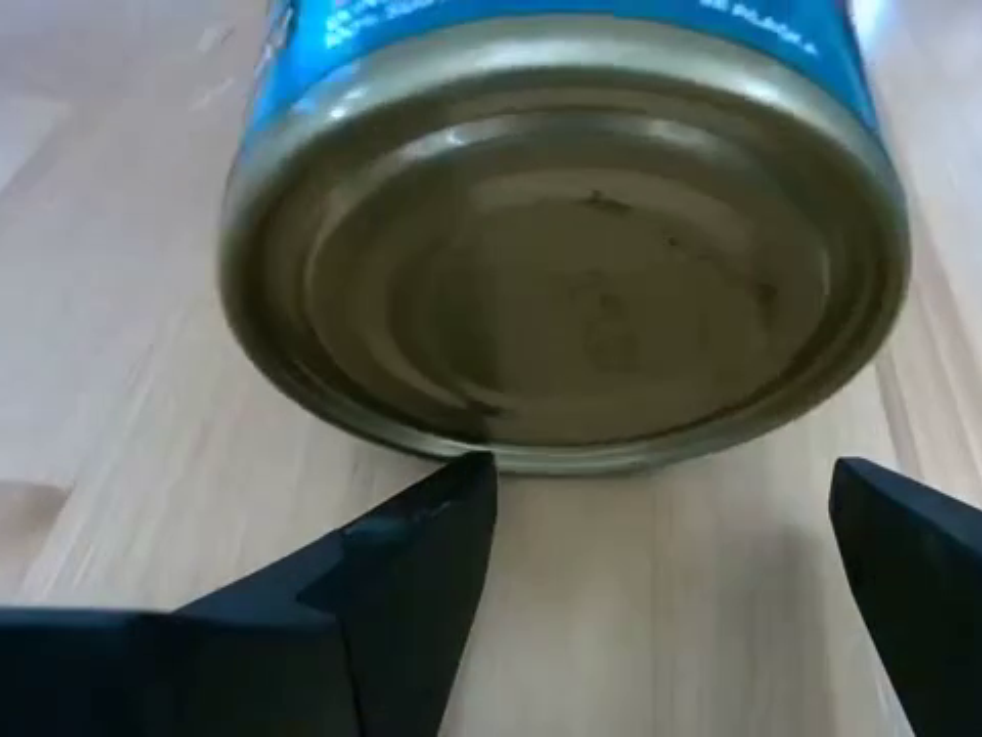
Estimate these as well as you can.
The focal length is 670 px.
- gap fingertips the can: 0.053 m
